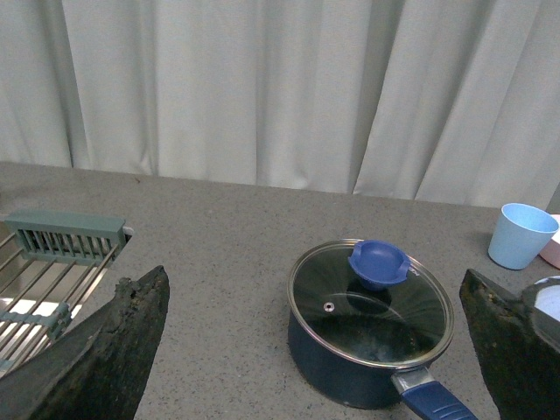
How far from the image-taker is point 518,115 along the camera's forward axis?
0.602m

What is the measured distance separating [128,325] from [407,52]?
585 mm

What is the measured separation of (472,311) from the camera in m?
0.092

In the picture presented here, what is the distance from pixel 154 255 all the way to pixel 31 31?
1.445 feet

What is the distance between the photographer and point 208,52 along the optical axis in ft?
1.876

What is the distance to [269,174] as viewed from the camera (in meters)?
0.705

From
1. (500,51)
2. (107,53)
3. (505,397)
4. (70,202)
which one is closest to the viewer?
(505,397)

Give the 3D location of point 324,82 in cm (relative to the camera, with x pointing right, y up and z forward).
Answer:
(7.4, 22.1, 57.9)

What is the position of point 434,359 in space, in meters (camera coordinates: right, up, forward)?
(0.136, -0.126, 0.304)

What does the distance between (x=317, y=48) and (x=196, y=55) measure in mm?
200

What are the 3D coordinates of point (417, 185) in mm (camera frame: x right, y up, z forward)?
(275, 59, 693)

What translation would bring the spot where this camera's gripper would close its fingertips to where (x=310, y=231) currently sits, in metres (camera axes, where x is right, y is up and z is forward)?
(0.041, -0.008, 0.491)

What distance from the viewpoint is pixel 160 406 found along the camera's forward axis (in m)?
0.334

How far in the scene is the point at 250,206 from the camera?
64.4 cm

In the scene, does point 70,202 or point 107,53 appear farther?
point 70,202

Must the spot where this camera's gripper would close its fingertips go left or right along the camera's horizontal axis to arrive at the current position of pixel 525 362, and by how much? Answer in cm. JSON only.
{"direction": "right", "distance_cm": 4.4}

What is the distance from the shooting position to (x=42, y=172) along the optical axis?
703 millimetres

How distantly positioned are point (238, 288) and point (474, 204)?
1.715 feet

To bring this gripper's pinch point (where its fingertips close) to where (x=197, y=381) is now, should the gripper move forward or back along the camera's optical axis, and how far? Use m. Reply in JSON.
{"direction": "forward", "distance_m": 0.255}

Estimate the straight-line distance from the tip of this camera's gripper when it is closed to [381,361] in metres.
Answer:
0.236

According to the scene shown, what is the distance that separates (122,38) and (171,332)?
483 mm

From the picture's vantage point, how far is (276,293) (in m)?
0.468

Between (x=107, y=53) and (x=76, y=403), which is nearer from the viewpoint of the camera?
(x=76, y=403)

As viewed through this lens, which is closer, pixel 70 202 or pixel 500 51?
pixel 500 51

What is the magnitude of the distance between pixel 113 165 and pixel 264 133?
0.322 m

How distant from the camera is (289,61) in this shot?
582mm

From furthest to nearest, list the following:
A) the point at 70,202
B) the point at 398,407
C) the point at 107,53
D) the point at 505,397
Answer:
the point at 70,202 → the point at 107,53 → the point at 398,407 → the point at 505,397
